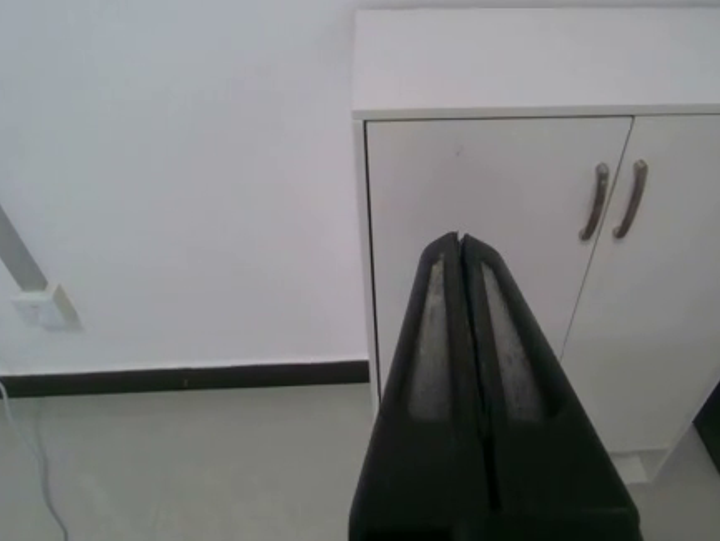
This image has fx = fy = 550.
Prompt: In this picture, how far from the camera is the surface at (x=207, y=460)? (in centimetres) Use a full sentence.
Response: The z-distance from the camera to the surface at (x=207, y=460) is 113.5 centimetres.

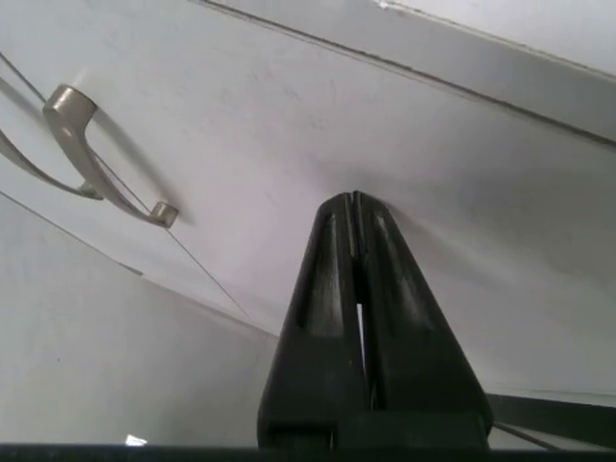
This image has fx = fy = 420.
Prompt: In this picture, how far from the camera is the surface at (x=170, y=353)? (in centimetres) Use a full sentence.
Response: The z-distance from the camera to the surface at (x=170, y=353) is 86.1 centimetres.

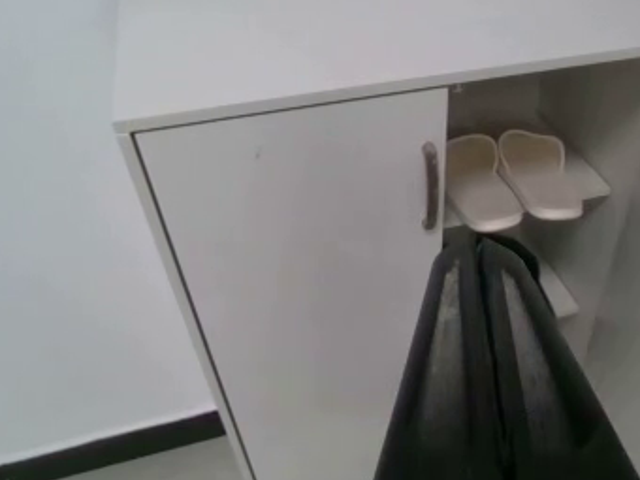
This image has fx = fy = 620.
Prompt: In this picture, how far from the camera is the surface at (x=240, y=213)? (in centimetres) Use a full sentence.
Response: The z-distance from the camera to the surface at (x=240, y=213) is 53.6 centimetres.

